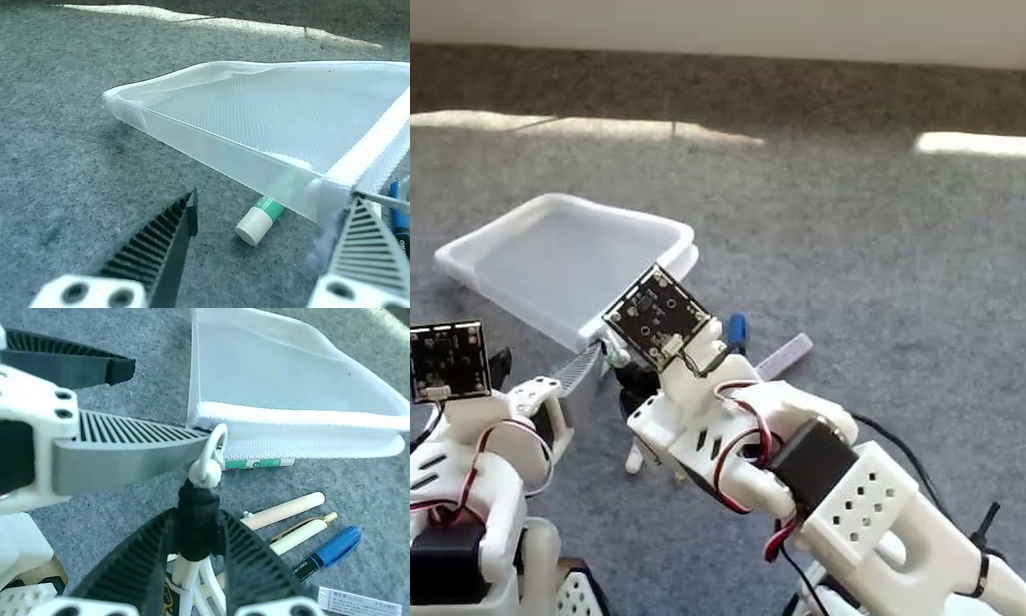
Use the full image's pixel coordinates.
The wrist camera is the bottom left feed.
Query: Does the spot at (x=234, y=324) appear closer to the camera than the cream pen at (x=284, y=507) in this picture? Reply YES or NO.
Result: NO.
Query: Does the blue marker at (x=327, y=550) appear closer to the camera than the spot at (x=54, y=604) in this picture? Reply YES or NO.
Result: NO.
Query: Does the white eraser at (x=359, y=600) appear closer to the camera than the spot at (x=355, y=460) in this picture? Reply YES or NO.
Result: YES.
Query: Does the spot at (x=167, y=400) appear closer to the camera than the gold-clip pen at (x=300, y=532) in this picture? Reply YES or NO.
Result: NO.
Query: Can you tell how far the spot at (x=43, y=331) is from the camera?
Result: Roughly 30.3 cm from the viewpoint.
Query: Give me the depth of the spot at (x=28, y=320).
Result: 30.7 cm, roughly.
